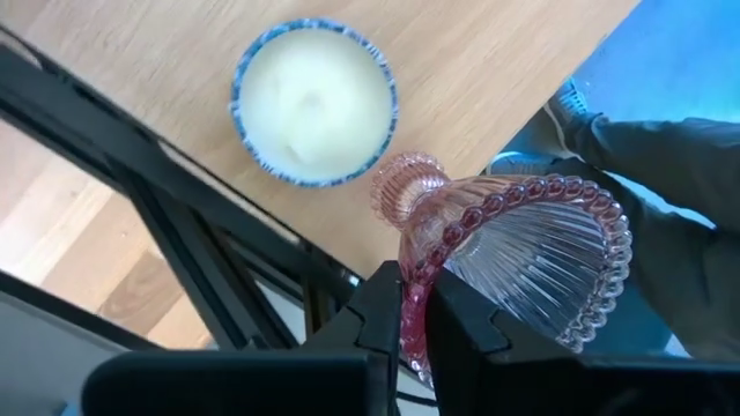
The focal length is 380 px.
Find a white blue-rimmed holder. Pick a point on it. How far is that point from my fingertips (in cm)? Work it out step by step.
Where the fingertips would meet: at (408, 277), depth ~ 11.0 cm
White blue-rimmed holder: at (319, 23), depth ~ 12.6 cm
Ahead = object depth - fingertip depth = 12.6 - 11.0 = 1.6 cm
Right of the fingertips ~ -2.8 cm
Down from the fingertips ~ -8.3 cm
Straight-line distance = sqrt(ahead**2 + right**2 + down**2) = sqrt(1.6**2 + (-2.8)**2 + (-8.3)**2) = 8.9 cm
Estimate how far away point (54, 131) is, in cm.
26.3
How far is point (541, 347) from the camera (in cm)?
6.0
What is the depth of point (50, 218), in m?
0.294
